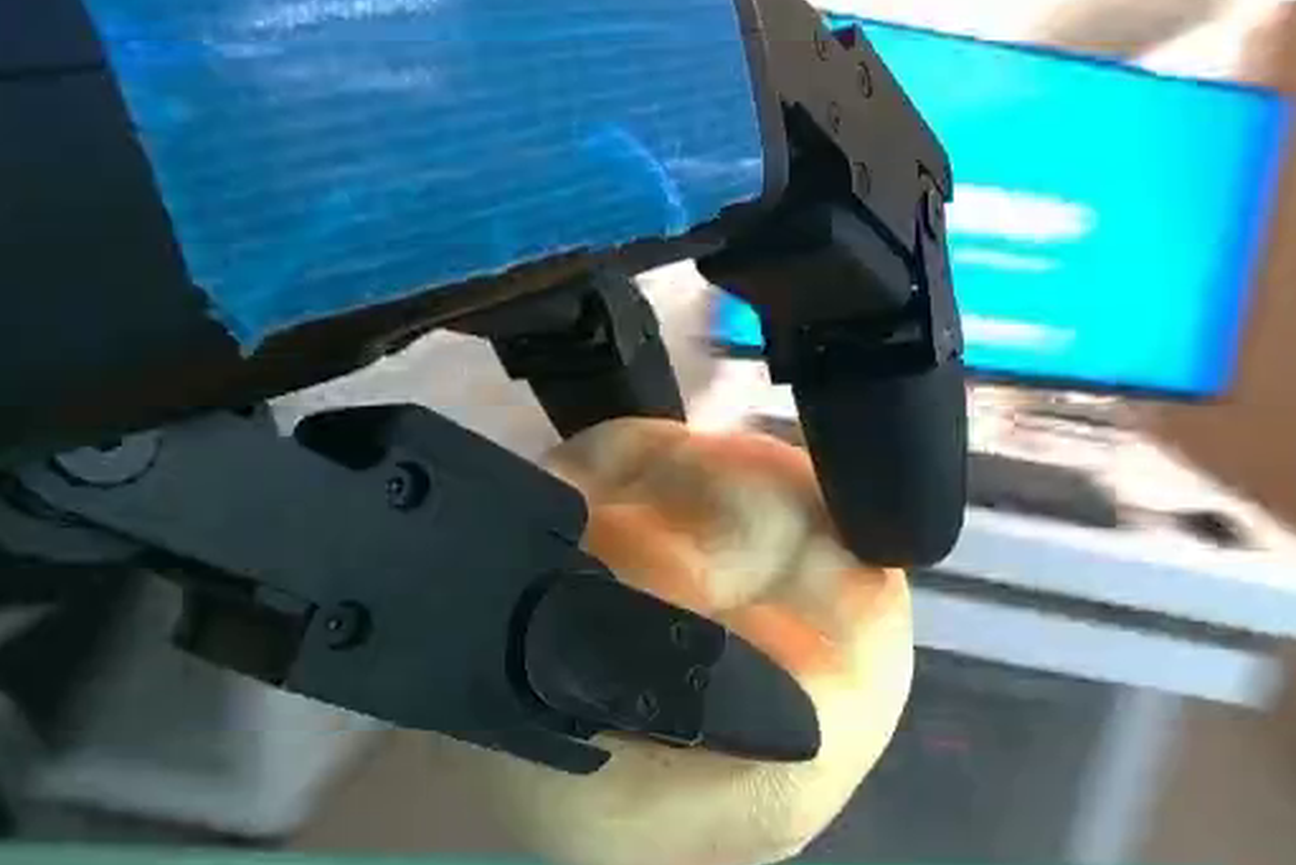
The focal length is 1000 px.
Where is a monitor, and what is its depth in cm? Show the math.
Location: (1114, 183)
Edges: (1025, 380), (1076, 57)
Span in pixels = √((1076 − 1025)² + (380 − 57)²) = 327 px
Actual span ≈ 32.5 cm
Distance from the camera = focal length × actual span / span in pixels = 1000 × 32.5 / 327 = 99.4 cm
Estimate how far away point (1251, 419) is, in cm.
322.3
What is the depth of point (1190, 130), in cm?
100.9
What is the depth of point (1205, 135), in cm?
101.1
